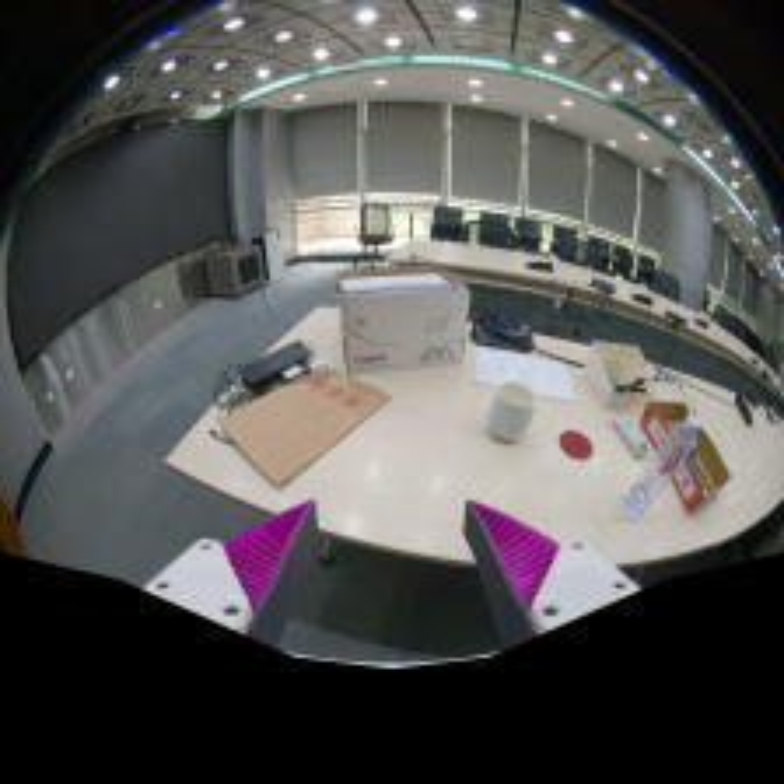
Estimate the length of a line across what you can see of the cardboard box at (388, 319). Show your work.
Physical span ≈ 30.5 cm
Edge pixels: (344, 323), (466, 312)
Apparent span = √((466 − 344)² + (323 − 312)²) = 122 px
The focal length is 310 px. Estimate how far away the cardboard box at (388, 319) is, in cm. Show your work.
Distance from the camera = focal length × physical span / apparent span = 310 × 30.5 / 122 = 77.5 cm
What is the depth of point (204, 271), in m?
3.30
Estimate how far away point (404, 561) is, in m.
1.10
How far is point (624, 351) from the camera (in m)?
0.75
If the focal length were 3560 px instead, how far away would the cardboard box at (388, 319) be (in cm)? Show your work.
Distance from the camera = focal length × physical span / apparent span = 3560 × 30.5 / 122 = 890.0 cm
